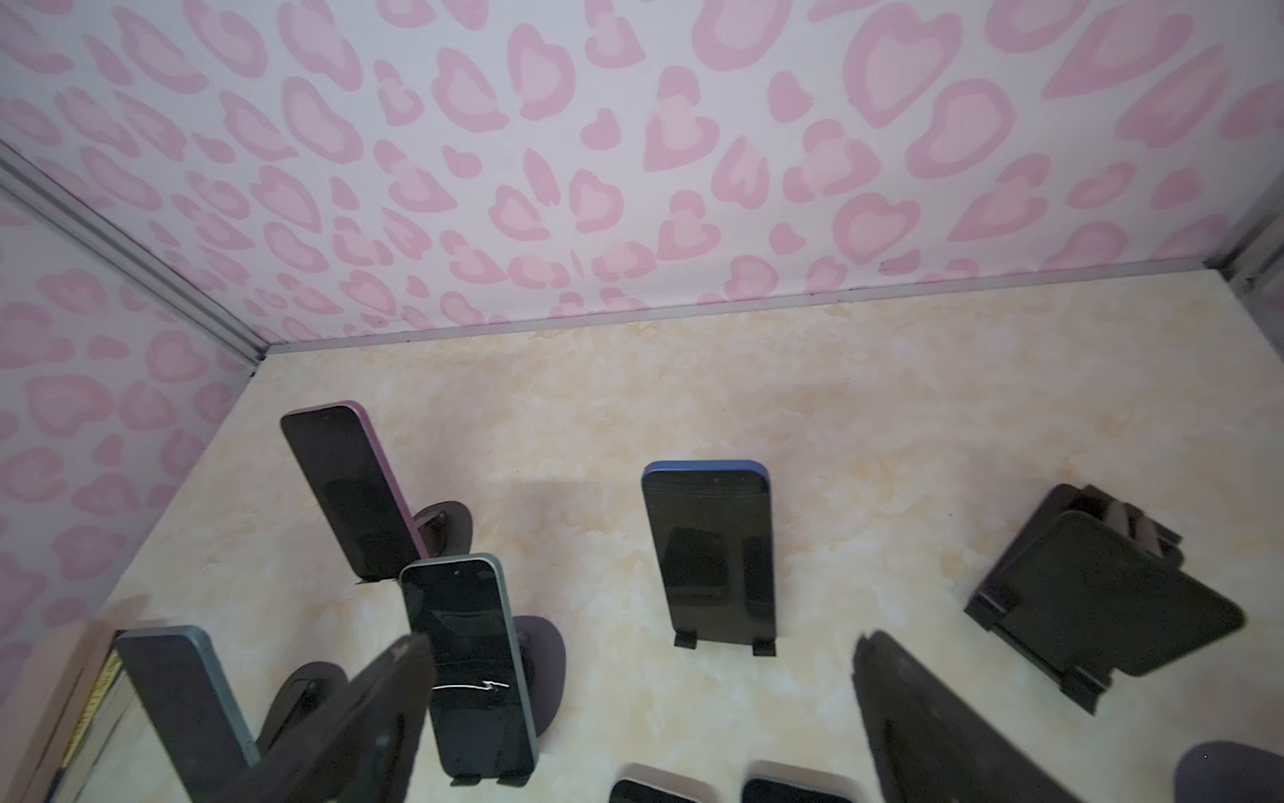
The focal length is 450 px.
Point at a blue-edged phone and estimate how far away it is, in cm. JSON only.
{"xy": [706, 497], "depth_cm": 24.8}
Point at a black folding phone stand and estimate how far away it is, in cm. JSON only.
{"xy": [1085, 595], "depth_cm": 23.9}
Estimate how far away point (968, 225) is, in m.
0.411
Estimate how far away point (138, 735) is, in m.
0.419
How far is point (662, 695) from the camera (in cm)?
32.3
